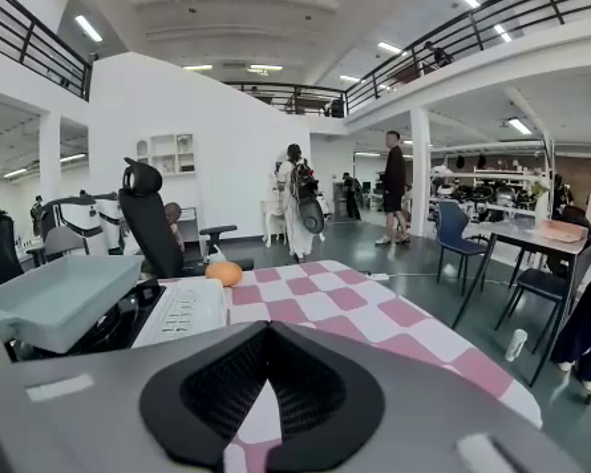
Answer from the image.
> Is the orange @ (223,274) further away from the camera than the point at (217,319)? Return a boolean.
True
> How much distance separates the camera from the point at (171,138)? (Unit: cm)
About 264 centimetres.
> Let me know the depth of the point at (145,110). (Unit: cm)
Roughly 240 centimetres.
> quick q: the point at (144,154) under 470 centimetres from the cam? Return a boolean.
True
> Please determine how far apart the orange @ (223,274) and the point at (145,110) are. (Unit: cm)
It comes to 367 centimetres.
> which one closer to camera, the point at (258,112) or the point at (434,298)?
It's the point at (434,298).
